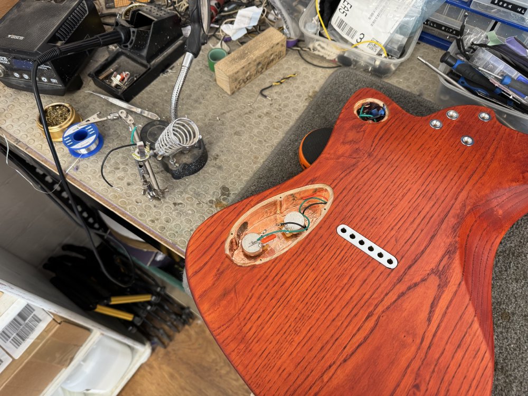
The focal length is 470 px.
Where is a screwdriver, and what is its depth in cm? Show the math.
Position in the image: (470, 75)
Edge pixels: (442, 55), (498, 94)
Size in pixels = sqrt((498 - 442)**2 + (94 - 55)**2) = 68 px
Physical size ~ 10.7 cm
Distance from the camera = focal length * physical size / size in pixels = 470 * 10.7 / 68 = 74.0 cm
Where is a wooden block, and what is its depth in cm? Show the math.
Position in the image: (250, 60)
Edge pixels: (218, 84), (284, 35)
Size in pixels = sqrt((284 - 218)**2 + (84 - 35)**2) = 82 px
Physical size ~ 14.1 cm
Distance from the camera = focal length * physical size / size in pixels = 470 * 14.1 / 82 = 80.8 cm
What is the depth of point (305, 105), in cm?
79.9
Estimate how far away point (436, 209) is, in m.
0.62
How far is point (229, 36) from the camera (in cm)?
86.7
